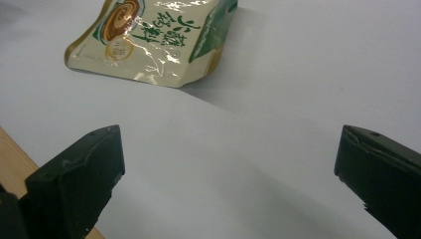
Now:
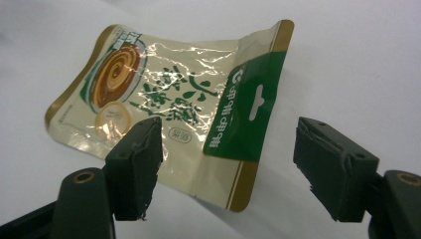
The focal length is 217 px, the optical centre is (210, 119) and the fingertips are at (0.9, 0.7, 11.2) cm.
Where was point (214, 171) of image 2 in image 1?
[196, 64]
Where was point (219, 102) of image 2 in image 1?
[200, 32]
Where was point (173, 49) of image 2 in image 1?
[164, 1]
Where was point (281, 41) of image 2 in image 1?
out of view
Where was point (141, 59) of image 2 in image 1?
[140, 7]
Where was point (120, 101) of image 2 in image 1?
[124, 34]
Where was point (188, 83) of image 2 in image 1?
[176, 22]
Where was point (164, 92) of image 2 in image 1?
[158, 28]
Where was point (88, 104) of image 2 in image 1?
[100, 40]
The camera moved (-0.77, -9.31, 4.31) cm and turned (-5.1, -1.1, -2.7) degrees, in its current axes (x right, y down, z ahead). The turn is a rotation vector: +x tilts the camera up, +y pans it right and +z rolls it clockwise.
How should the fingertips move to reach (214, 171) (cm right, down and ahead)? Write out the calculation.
In image 1: (196, 64)
Lens distortion: small
Without the rotation = (196, 64) rotated by (5.1, 1.1, 2.7) degrees = (203, 42)
Disparity in y = 42 − 171 = -129 px
Pixels from centre = 42 − 119 = -77 px
Depth = (focal length × move down − pixels from centre × move ahead) / disparity = (217 × (-9.31) − (-77) × 4.31) / (-129) = (-2020.27 − (-331.87)) / (-129) = -1688.4 / (-129) = 13.1 cm
Right of the camera = (x − centre x) × depth / focal length = (214 − 210) × 13.1 / 217 = 0.2 cm
Down from the camera = (y − centre y) × depth / focal length = (171 − 119) × 13.1 / 217 = 3.1 cm
From the fingertips = (right, down, depth) − fingertips = (0.2, 3.1, 13.1) − (0.9, 0.7, 11.2) = (-0.7, 2.4, 1.9) cm
Is that point where the fingertips would close? no
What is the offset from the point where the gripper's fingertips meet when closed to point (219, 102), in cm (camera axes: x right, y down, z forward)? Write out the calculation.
In image 1: (200, 32)
Lens distortion: small
Without the rotation = (200, 32) rotated by (5.1, 1.1, 2.7) degrees = (209, 8)
Disparity in y = 8 − 102 = -94 px
Pixels from centre = 8 − 119 = -111 px
Depth = (focal length × move down − pixels from centre × move ahead) / disparity = (217 × (-9.31) − (-111) × 4.31) / (-94) = (-2020.27 − (-478.41)) / (-94) = -1541.86 / (-94) = 16.4 cm
Right of the camera = (x − centre x) × depth / focal length = (219 − 210) × 16.4 / 217 = 0.7 cm
Down from the camera = (y − centre y) × depth / focal length = (102 − 119) × 16.4 / 217 = -1.3 cm
From the fingertips = (right, down, depth) − fingertips = (0.7, -1.3, 16.4) − (0.9, 0.7, 11.2) = (-0.2, -2.0, 5.2) cm
Is that point where the fingertips would close? no
